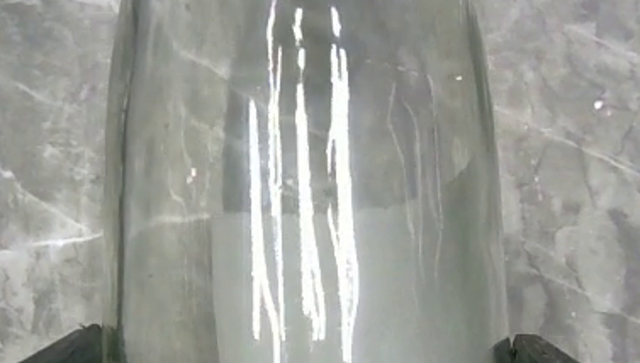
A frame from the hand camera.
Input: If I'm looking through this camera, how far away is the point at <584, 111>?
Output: 200 mm
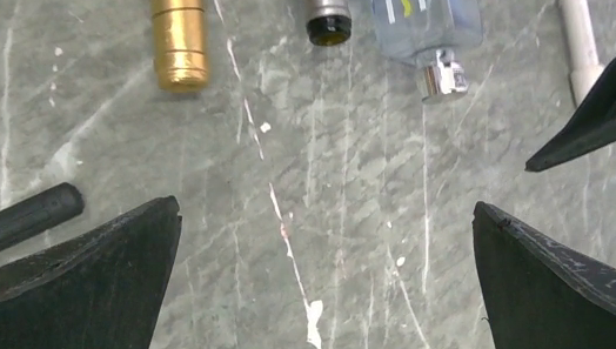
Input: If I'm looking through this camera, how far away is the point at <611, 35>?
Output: 582 mm
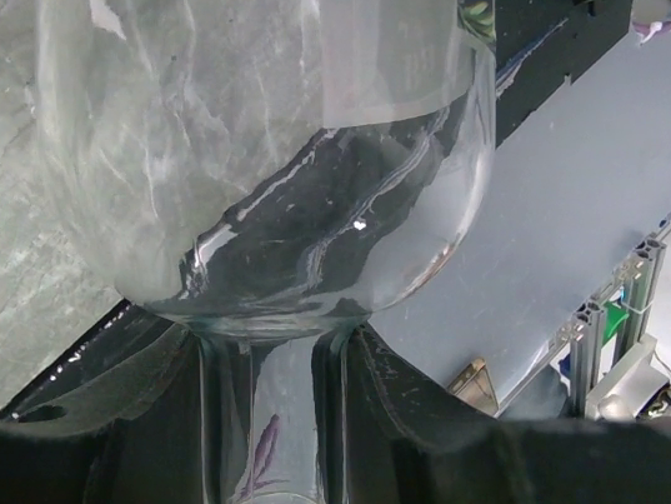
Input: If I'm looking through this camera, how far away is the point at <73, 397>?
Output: 82 mm
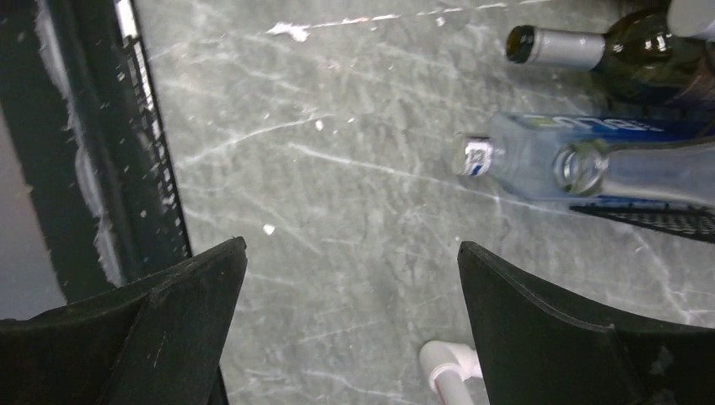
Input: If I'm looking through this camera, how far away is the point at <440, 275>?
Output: 367 mm
